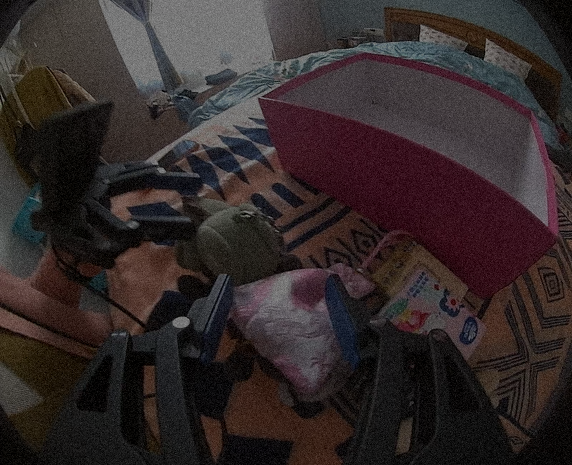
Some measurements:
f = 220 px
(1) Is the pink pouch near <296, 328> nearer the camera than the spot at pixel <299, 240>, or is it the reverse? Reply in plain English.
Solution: That would be the pink pouch near <296, 328>.
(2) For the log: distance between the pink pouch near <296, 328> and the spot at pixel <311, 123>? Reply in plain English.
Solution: 16.1 centimetres
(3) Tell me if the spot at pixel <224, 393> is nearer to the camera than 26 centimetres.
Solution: Yes
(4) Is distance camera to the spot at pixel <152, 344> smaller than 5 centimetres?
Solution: No
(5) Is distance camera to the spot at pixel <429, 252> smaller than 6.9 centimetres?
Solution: No
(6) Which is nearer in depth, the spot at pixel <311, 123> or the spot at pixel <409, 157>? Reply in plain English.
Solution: The spot at pixel <409, 157> is closer to the camera.
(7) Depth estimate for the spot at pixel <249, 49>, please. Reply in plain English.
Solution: The spot at pixel <249, 49> sits about 191.0 centimetres away.
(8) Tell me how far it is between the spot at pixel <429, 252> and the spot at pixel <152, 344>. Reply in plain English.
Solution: I get 20.7 centimetres.
